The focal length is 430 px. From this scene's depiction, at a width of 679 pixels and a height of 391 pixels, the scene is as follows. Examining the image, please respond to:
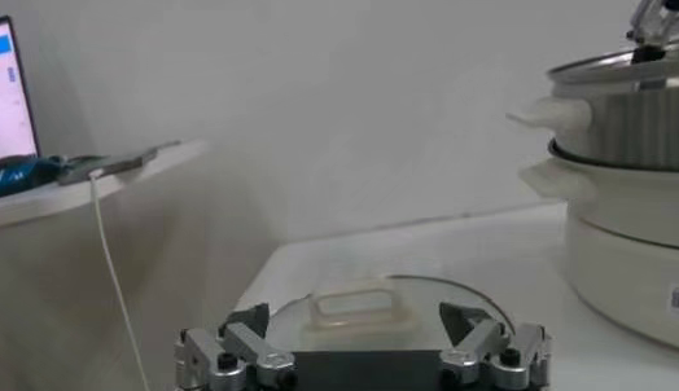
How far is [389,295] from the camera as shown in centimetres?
39.7

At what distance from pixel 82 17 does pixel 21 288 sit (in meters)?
0.598

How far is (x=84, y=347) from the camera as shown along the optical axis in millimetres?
926

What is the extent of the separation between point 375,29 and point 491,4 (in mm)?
171

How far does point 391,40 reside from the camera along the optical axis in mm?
658

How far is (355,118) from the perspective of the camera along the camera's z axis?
69.8 centimetres

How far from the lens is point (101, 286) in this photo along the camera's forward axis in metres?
0.873

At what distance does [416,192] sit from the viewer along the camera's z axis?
28.20 inches

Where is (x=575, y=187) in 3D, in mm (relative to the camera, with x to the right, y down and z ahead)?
(196, -7, 354)

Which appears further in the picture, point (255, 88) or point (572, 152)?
point (255, 88)

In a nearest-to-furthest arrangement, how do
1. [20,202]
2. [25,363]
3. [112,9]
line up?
[20,202]
[112,9]
[25,363]

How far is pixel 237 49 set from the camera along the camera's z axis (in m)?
0.695

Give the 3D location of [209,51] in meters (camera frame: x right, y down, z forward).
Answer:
(-0.214, -0.237, 0.702)

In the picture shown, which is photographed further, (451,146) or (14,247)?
(14,247)

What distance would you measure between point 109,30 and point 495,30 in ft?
2.046

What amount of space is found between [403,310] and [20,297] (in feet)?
3.065

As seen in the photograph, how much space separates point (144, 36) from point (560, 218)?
719mm

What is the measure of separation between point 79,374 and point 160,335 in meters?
0.266

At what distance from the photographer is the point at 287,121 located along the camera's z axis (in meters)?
0.715

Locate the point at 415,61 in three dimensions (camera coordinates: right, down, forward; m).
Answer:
(0.116, -0.205, 0.662)

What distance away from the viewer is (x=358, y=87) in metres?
0.684

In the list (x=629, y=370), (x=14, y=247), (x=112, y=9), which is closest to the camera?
(x=629, y=370)
